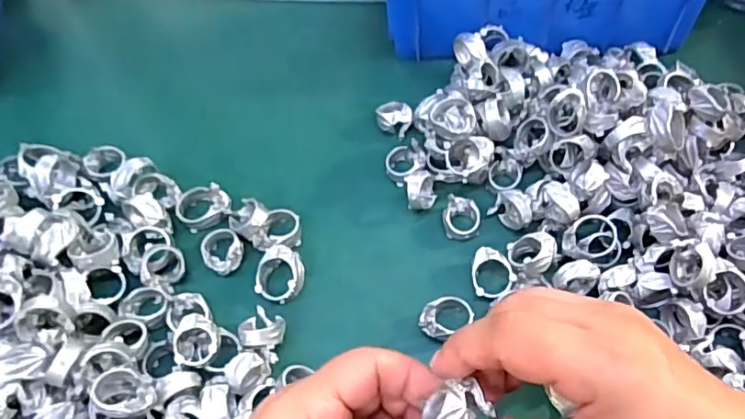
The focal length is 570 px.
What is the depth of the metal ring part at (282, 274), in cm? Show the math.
Edge pixels: (279, 244), (279, 303)
Physical span ~ 3.4 cm
Apparent span = 303 - 244 = 59 px
Depth = focal length * physical span / apparent span = 570 * 3.4 / 59 = 32.8 cm
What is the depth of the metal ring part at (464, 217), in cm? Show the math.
Edge pixels: (461, 196), (461, 240)
Physical span ~ 2.8 cm
Apparent span = 240 - 196 = 44 px
Depth = focal length * physical span / apparent span = 570 * 2.8 / 44 = 36.3 cm
